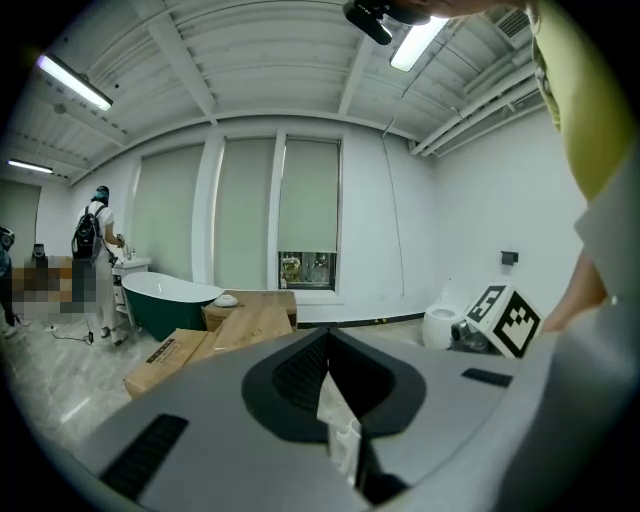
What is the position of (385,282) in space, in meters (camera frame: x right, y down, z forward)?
(0.830, 0.363, 1.895)

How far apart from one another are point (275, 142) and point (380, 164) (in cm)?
143.7

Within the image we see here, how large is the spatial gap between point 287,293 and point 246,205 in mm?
1194

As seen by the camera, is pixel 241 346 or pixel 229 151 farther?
pixel 229 151

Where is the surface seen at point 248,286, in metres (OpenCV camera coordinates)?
(-0.945, 0.402, 1.800)

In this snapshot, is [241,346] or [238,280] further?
[238,280]

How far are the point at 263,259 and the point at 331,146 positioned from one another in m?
1.758

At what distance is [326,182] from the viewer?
5.981 ft

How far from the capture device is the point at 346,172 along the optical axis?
172.9cm

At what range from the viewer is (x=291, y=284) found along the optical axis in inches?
77.51

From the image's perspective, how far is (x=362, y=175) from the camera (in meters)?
1.756

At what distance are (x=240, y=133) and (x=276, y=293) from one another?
6.982ft

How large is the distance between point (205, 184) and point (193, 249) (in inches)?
32.05

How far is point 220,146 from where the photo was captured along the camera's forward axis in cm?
153.2

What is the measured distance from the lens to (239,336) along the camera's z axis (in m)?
0.527

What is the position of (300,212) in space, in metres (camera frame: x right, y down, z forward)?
(-0.270, -0.523, 1.802)

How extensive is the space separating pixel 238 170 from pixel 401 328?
3030 millimetres

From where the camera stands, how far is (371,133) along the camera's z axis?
172.8cm

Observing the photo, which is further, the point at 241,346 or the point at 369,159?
the point at 369,159

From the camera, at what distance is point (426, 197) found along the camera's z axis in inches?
74.87

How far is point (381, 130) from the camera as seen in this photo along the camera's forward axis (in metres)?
1.742
